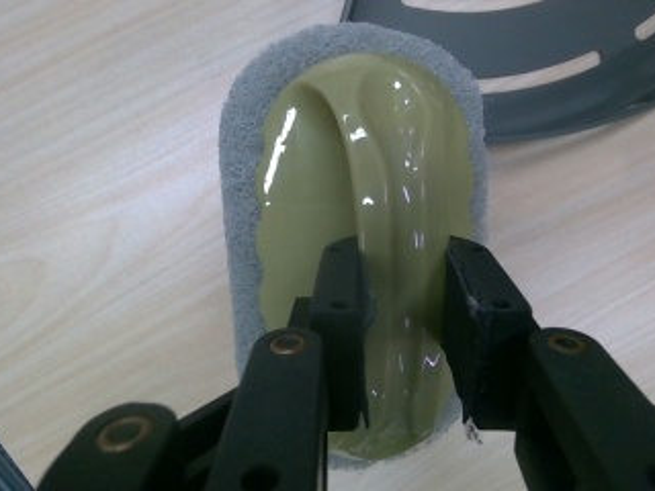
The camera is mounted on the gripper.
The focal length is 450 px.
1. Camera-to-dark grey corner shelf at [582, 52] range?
0.221 m, roughly.
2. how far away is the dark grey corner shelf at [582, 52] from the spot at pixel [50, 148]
Approximately 0.272 m.
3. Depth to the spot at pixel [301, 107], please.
About 0.106 m from the camera.
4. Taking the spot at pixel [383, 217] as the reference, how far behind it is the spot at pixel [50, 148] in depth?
Something like 0.128 m.
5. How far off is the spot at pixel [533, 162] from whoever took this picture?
Close to 0.229 m.
